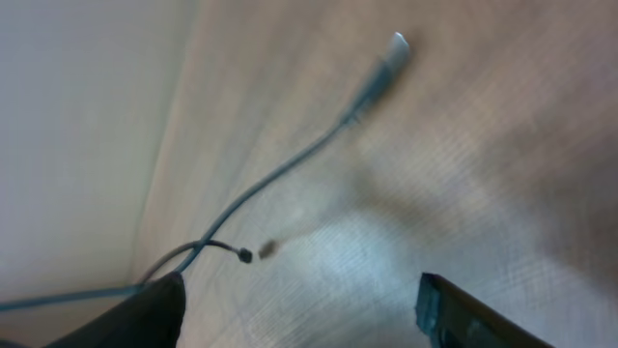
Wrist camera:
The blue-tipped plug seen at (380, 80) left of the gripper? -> No
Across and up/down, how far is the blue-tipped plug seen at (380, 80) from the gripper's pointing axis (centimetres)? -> right by 4, then up by 5
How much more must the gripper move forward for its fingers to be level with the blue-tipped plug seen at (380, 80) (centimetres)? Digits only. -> 10
